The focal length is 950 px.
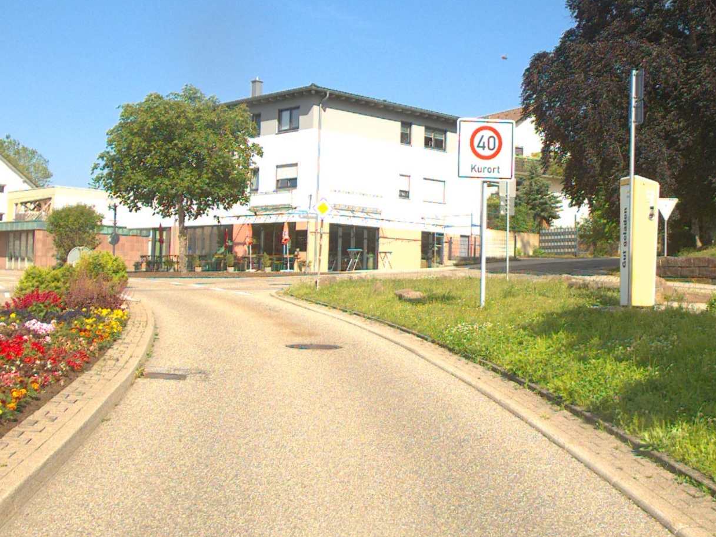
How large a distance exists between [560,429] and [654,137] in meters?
27.8

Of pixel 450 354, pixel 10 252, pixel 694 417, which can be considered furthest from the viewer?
pixel 10 252

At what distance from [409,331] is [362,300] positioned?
15.7 ft

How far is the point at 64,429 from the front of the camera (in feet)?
22.7

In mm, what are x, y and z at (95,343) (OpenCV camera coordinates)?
(-3138, 854, 11508)

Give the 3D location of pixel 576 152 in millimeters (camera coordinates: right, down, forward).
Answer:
(8306, -4206, 35817)

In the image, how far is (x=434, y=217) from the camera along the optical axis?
53935mm

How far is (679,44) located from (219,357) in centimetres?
2595

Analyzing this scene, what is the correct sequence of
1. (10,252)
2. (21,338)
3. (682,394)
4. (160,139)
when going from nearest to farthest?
1. (682,394)
2. (21,338)
3. (160,139)
4. (10,252)

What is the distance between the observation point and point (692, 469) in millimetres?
5920

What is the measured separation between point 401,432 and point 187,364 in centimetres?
469

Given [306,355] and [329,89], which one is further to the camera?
[329,89]

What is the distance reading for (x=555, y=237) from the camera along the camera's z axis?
59.5 m

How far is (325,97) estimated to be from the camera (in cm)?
4835

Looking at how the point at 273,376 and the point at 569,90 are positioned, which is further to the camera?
the point at 569,90

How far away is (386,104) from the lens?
5087 cm

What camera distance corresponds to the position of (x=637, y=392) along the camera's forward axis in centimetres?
778

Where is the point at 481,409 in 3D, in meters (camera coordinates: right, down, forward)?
(1.10, 1.21, 8.53)

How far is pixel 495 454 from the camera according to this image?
6852mm

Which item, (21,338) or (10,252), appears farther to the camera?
(10,252)

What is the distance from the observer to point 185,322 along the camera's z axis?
18.0 metres

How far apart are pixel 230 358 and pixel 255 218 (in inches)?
1556

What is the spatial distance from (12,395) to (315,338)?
7.69 meters
